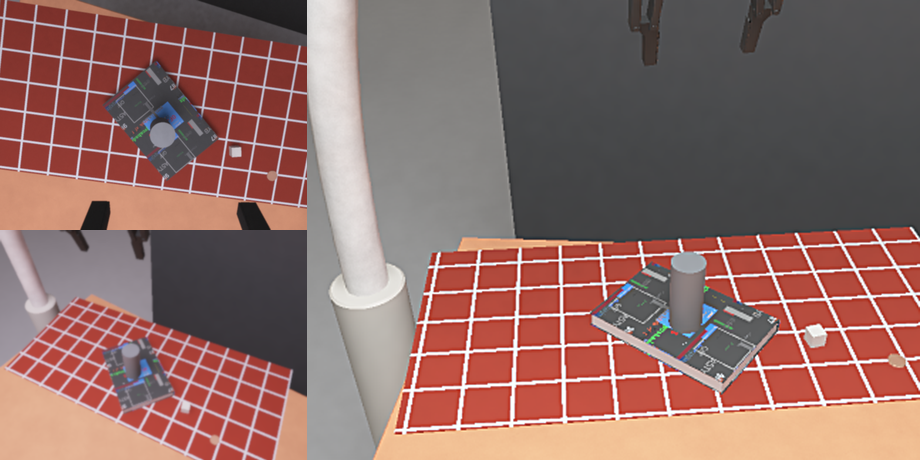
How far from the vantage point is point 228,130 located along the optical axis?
51.1 cm

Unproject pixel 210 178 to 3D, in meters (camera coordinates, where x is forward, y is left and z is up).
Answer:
(0.518, -0.108, -0.122)

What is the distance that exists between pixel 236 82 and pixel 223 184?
0.195m

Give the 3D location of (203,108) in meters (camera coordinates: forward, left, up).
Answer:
(0.507, -0.093, 0.013)

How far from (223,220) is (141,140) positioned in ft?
0.737

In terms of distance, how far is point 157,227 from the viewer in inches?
20.63

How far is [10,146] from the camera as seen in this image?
50.8cm

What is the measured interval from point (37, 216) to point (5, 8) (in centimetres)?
38.2

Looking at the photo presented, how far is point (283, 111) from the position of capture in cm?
51.0

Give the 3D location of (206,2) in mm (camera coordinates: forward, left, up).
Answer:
(1233, -238, 509)

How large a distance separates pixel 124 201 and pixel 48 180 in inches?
5.76

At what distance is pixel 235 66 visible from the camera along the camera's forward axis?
50.2 centimetres

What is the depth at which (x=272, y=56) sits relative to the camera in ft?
1.645

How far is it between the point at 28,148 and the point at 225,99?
14.76 inches

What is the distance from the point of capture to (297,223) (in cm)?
52.7

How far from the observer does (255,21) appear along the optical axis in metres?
1.249

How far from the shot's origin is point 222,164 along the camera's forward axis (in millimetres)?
516

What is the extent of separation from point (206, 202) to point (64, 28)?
41.6 centimetres
